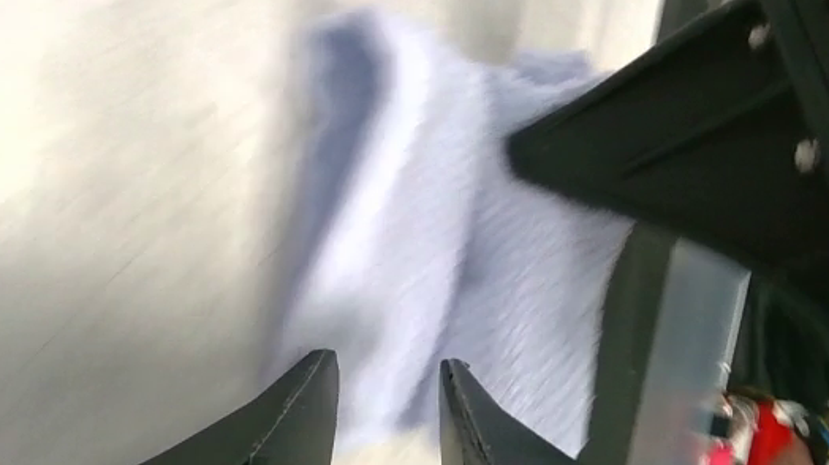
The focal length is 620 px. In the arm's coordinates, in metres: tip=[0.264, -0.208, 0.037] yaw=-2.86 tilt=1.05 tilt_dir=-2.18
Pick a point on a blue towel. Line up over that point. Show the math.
Blue towel: at (432, 258)
Going straight down, the gripper lands at: (308, 344)
Gap right in the picture ≈ 0.056 m
Gap up in the picture ≈ 0.013 m
Picture right, in the arm's axes = (cos(yaw), sin(yaw)) = (cos(-2.86), sin(-2.86)) = (-0.961, -0.278)
Picture up, in the arm's axes = (-sin(yaw), cos(yaw)) = (0.278, -0.961)
Move = gap right * picture right + gap up * picture up = 0.056 * (-0.961, -0.278) + 0.013 * (0.278, -0.961) = (-0.050, -0.028) m
New position = tip + move = (0.264, -0.208) + (-0.050, -0.028) = (0.214, -0.236) m
Length of the move = sqrt((-0.050)^2 + (-0.028)^2) = 0.057 m
Lined up to begin with (within 0.02 m)? 0.057 >= 0.02, so no
